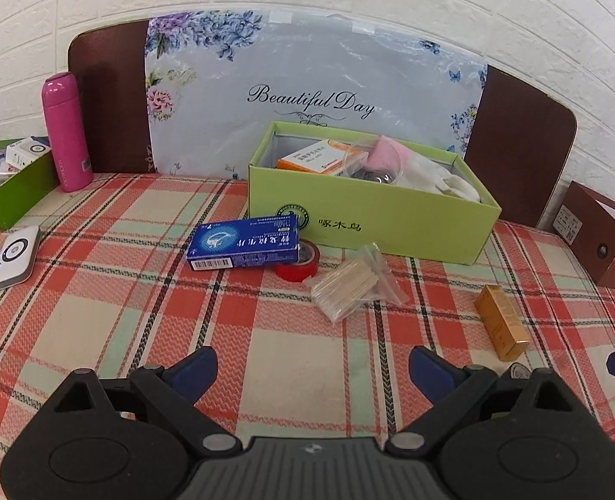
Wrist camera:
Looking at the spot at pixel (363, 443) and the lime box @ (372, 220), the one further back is the lime box @ (372, 220).
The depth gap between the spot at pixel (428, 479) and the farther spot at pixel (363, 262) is 280 mm.
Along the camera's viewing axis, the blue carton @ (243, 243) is 303 mm out.
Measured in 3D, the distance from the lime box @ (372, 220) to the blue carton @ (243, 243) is 136 mm.
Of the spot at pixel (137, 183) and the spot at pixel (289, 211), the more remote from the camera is the spot at pixel (137, 183).
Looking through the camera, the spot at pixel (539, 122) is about 386 mm away.
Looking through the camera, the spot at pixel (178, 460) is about 50 mm away.
